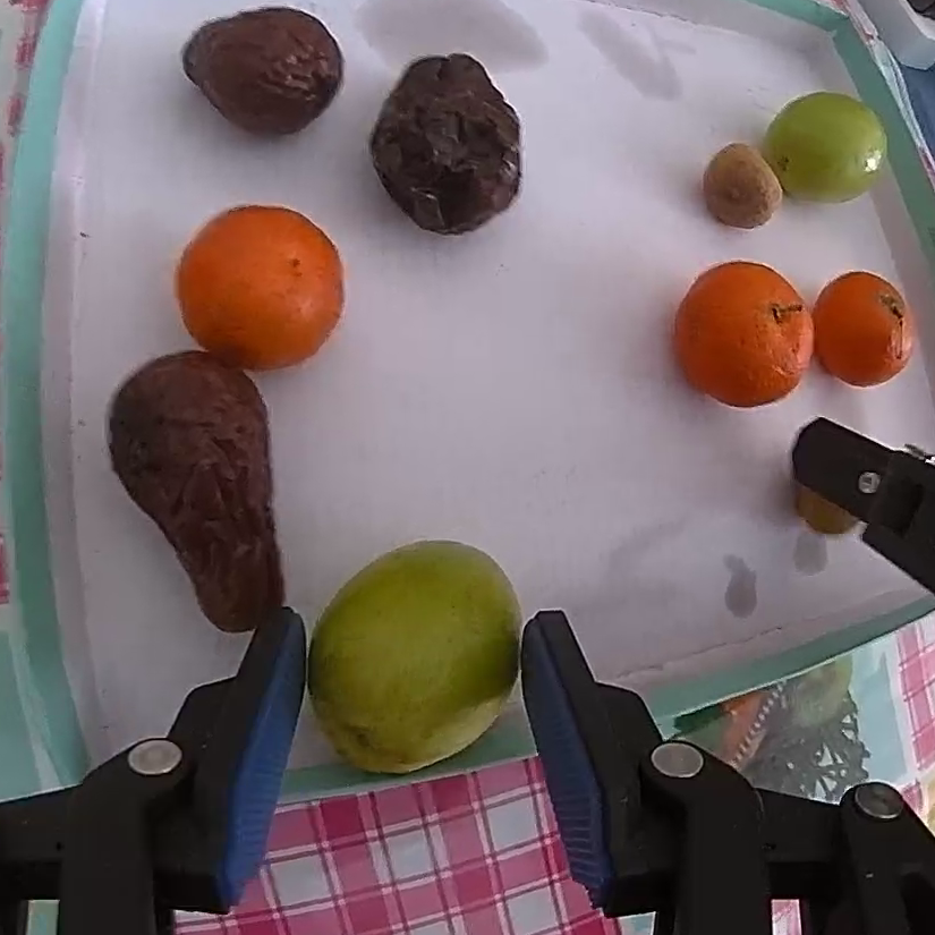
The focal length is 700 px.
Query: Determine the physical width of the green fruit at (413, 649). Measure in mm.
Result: 40
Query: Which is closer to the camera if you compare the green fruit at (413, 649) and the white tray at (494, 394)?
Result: green fruit
